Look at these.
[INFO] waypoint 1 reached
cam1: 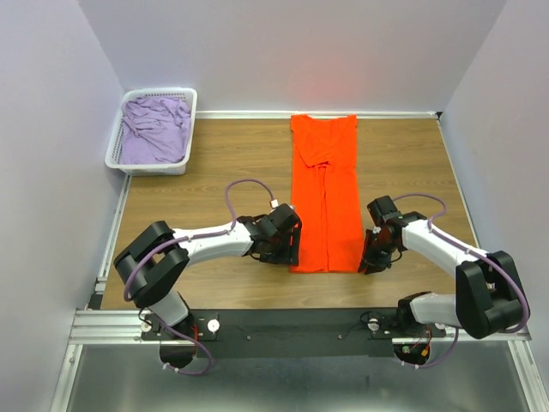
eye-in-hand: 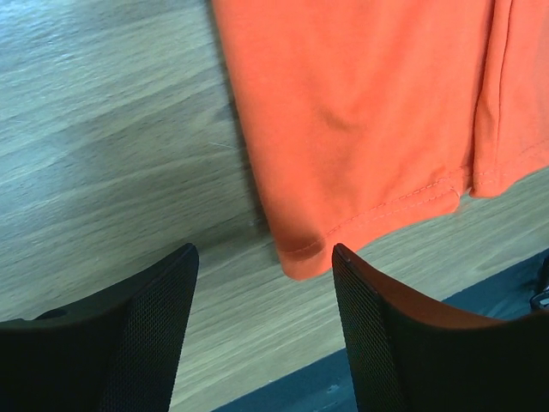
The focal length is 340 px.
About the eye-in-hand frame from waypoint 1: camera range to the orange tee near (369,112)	0.142 m.
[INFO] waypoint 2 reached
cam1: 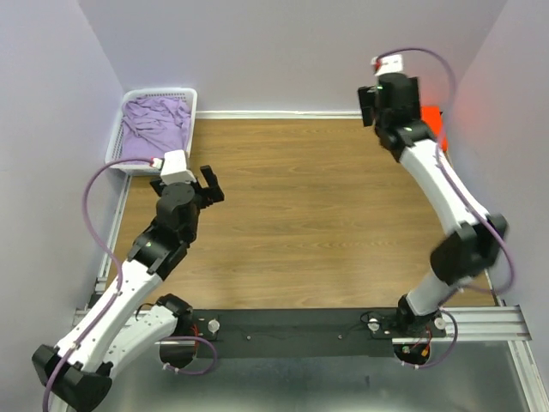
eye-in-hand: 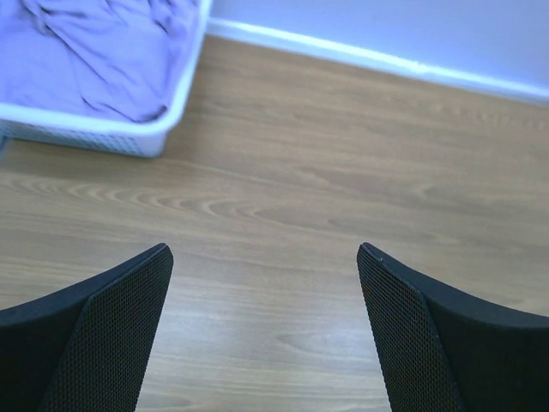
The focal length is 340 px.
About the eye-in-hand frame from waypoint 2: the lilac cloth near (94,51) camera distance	0.403 m.
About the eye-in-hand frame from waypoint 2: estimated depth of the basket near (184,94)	0.355 m.
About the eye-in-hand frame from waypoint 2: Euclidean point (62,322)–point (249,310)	0.308 m.
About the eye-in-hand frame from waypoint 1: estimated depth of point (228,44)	0.111 m.
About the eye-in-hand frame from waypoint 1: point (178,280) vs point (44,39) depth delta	0.024 m.
